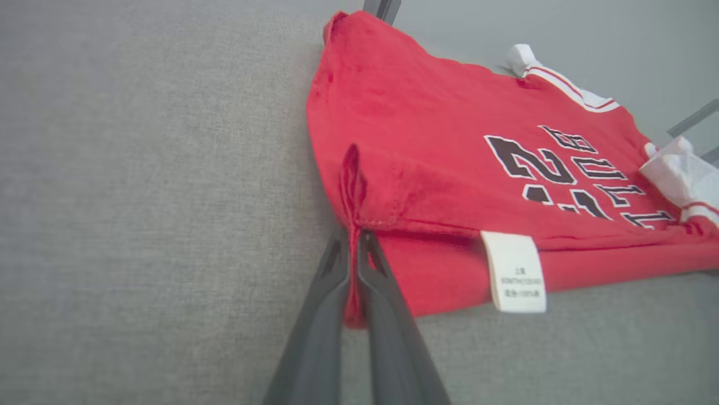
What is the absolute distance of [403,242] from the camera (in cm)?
13.0

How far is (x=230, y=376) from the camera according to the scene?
9.6cm

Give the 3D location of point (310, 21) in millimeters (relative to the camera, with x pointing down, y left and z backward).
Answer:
(-174, 45, -246)

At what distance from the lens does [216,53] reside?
0.596ft

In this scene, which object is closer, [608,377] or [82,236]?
[82,236]

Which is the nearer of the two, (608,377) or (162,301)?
(162,301)

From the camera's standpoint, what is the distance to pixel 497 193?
145 millimetres

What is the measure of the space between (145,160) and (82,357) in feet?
0.274

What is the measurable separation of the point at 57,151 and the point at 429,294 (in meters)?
0.178

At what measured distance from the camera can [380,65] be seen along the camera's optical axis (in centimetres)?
20.7

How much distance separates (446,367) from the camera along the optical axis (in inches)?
4.82

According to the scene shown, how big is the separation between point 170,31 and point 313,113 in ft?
0.411

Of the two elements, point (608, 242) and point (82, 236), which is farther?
point (608, 242)

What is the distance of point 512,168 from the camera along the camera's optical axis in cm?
19.7

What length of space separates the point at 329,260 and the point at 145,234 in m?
0.081

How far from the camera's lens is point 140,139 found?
5.14 inches

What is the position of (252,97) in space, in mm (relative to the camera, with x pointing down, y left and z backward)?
(-72, 66, -168)
